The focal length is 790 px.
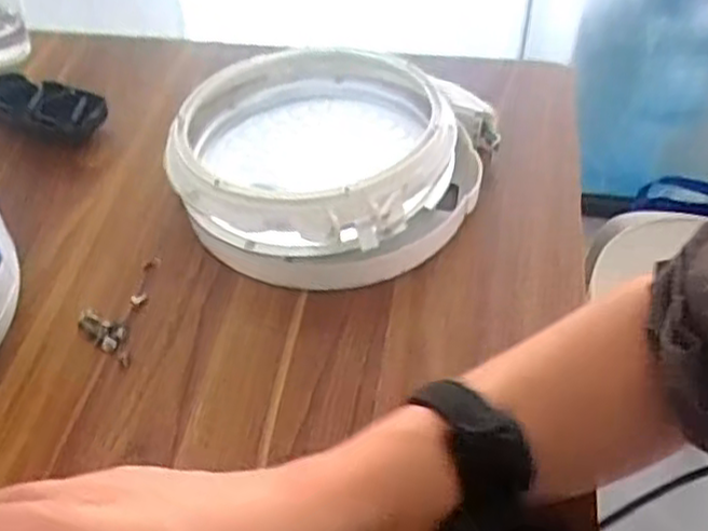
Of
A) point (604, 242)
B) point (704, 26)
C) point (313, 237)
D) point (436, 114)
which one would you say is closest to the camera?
point (313, 237)

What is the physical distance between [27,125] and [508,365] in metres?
0.455

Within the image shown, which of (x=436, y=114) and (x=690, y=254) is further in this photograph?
(x=436, y=114)

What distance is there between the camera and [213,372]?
48.0 centimetres

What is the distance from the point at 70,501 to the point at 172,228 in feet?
0.972

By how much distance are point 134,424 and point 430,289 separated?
0.206 metres

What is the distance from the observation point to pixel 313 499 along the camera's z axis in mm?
304

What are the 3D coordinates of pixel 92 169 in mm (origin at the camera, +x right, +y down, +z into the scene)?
(-206, -75, 624)

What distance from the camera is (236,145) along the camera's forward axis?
0.610 meters

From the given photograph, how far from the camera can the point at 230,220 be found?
1.700ft

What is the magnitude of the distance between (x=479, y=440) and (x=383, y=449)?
1.73 inches

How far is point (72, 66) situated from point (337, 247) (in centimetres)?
37.5

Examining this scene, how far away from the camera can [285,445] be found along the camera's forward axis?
1.487 feet

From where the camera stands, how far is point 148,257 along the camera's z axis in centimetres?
54.9

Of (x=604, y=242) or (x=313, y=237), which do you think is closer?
(x=313, y=237)

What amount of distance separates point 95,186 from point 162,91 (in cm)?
13.1

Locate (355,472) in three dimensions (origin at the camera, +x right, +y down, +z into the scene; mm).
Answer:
(1, 82, 314)

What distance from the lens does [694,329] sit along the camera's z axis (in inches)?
13.36

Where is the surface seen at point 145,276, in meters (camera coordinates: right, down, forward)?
(-0.142, 0.008, 0.536)

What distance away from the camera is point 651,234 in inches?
38.92

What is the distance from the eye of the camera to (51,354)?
0.484 metres

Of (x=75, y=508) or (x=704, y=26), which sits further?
(x=704, y=26)

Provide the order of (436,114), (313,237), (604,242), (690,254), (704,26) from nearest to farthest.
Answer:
1. (690,254)
2. (313,237)
3. (436,114)
4. (604,242)
5. (704,26)
